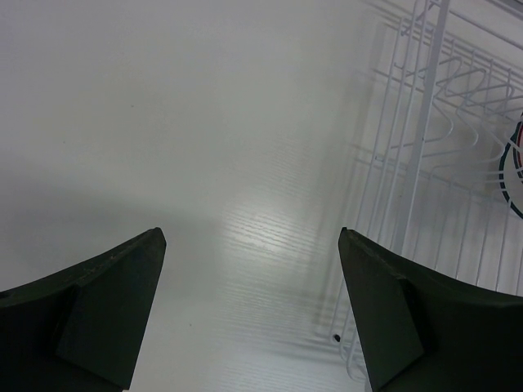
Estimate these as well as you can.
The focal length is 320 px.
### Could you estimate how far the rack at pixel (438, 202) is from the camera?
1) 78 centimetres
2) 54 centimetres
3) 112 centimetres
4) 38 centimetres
4) 38 centimetres

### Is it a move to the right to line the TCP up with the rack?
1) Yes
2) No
1) Yes

